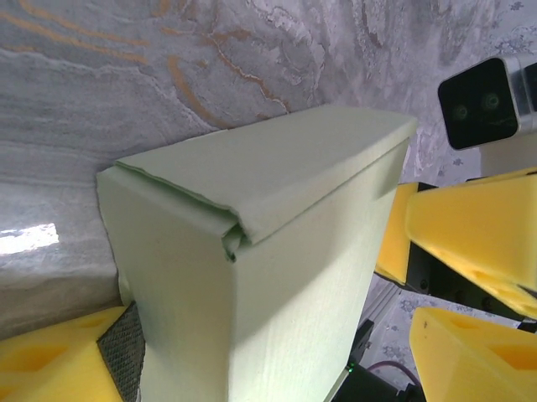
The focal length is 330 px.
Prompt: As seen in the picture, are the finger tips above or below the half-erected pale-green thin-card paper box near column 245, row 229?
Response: Below.

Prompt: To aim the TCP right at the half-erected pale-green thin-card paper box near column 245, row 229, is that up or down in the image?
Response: Up.

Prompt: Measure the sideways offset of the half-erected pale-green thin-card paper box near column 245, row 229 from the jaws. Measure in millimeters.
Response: Left by 6 mm.

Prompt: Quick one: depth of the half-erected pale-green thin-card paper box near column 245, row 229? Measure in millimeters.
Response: 56 mm.

